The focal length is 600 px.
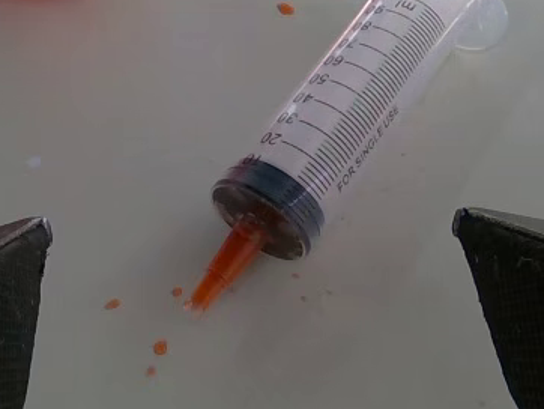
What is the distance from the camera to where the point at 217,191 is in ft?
0.626

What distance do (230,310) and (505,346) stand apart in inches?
4.31

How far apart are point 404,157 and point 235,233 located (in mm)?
72

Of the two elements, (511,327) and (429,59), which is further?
(429,59)

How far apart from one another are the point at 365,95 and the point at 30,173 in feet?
0.411

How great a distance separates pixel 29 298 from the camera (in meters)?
0.085

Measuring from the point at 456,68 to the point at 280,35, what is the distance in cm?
7.2

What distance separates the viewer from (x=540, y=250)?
0.269ft

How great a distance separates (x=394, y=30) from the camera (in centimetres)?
21.6

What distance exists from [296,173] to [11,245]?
11.3 centimetres

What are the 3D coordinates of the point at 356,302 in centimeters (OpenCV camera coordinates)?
(2.6, 3.1, 18.9)

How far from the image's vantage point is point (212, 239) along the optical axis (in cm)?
20.2

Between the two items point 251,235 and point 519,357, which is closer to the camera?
point 519,357

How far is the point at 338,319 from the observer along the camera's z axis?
0.610 ft

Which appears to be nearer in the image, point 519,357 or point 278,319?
point 519,357

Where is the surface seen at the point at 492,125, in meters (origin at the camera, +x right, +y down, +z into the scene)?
(0.081, -0.029, 0.230)

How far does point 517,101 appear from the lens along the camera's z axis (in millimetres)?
237

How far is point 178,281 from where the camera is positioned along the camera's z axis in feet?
0.636

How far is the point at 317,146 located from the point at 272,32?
0.287 ft

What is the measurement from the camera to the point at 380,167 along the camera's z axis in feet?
0.718

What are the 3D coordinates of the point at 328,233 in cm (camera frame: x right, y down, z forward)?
(1.9, 1.0, 20.4)
